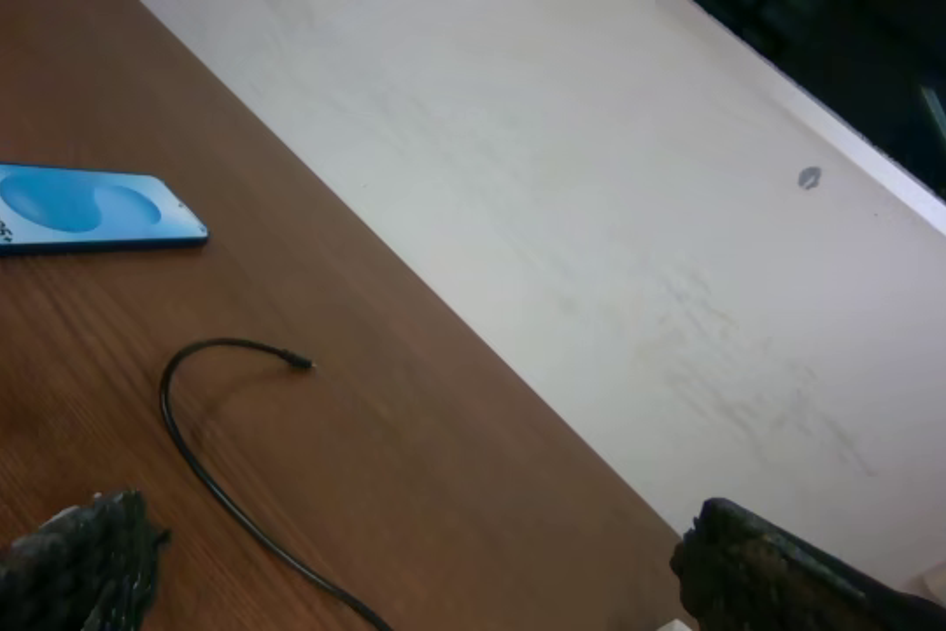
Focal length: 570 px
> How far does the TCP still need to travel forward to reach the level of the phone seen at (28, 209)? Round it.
about 26 cm
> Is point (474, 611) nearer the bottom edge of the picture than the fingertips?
yes
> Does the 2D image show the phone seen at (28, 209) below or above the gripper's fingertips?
above
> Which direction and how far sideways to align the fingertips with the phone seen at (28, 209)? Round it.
24 cm to the left
